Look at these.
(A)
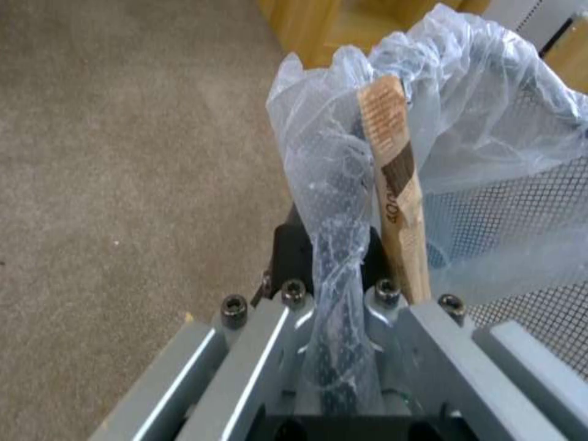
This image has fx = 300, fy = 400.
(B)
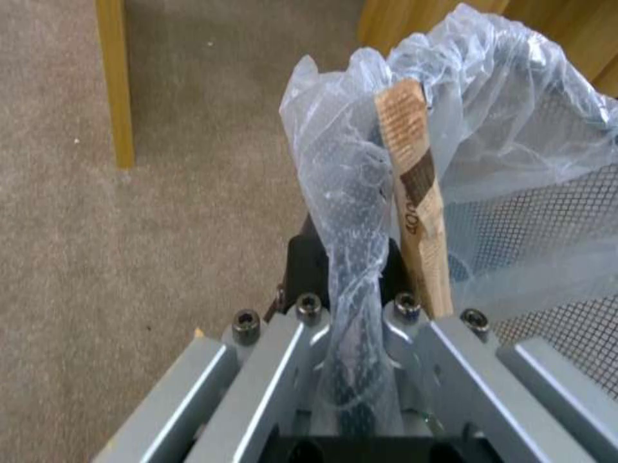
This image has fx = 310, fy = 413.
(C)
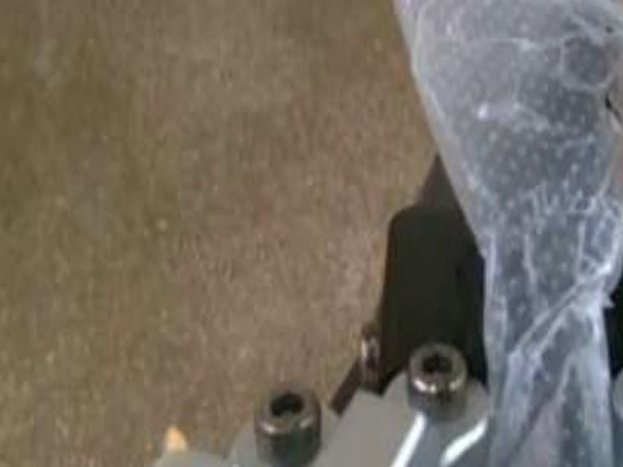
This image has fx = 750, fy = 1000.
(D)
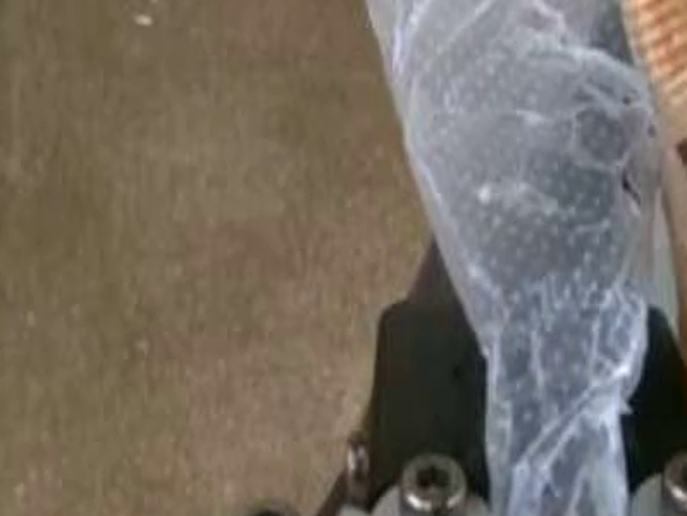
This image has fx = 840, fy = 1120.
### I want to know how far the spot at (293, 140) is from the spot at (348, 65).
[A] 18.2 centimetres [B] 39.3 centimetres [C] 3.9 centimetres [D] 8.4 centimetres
D

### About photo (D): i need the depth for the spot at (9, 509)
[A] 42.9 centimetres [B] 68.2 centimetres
A

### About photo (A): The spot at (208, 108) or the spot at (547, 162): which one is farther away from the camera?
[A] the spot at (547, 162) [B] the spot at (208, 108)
B

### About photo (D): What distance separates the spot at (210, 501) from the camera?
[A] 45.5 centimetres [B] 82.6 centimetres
A

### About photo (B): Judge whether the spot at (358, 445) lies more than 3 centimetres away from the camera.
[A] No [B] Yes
B

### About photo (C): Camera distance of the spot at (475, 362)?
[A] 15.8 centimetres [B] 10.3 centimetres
B

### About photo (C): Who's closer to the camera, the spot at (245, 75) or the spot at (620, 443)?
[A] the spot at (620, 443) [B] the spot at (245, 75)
A

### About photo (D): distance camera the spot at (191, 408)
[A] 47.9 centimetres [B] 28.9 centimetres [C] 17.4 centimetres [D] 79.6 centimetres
A

